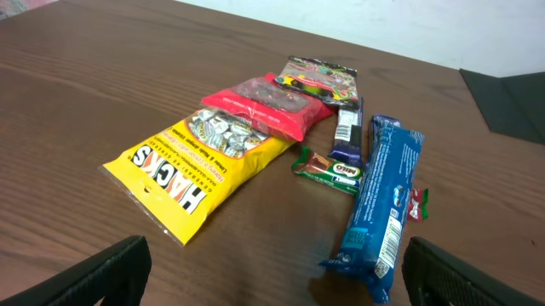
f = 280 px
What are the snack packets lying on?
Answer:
A brown wooden table
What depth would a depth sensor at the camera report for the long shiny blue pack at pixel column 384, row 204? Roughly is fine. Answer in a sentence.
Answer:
That's 0.22 m.
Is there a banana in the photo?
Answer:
No, there is no banana in the photo.
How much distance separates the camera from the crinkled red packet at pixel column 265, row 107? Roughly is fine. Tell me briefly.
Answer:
Looks like 0.28 m.
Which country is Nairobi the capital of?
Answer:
Nairobi is the capital of Kenya.
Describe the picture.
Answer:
Several colourful snack packets and wrapped bars lie on a brown wood-grain table, with two dark gripper fingers at the bottom edge.
